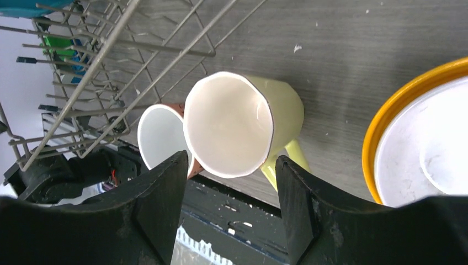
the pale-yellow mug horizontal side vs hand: right
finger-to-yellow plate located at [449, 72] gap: 13 centimeters
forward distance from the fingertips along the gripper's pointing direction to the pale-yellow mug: 9 centimeters
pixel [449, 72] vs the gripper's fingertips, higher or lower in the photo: higher
